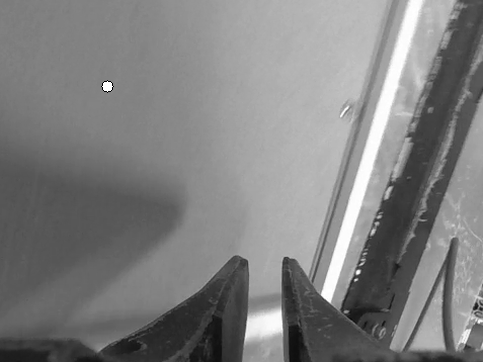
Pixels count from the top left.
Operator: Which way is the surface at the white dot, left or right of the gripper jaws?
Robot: Left
